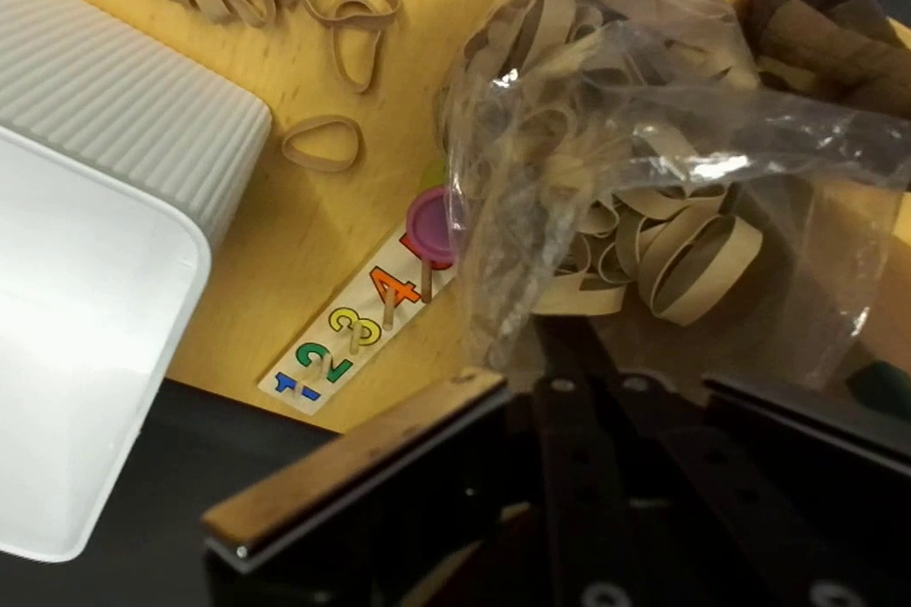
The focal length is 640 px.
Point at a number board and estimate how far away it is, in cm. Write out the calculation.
Location: (304, 381)
Endpoints: (329, 305), (378, 350)
Span in the image = √((378 − 329)² + (350 − 305)²) = 67 px
True span ≈ 5.1 cm
Distance from the camera = focal length × true span ÷ span in the image = 640 × 5.1 ÷ 67 = 48.7 cm
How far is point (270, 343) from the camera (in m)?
0.501
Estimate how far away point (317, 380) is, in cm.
51.2
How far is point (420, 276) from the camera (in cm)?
45.0
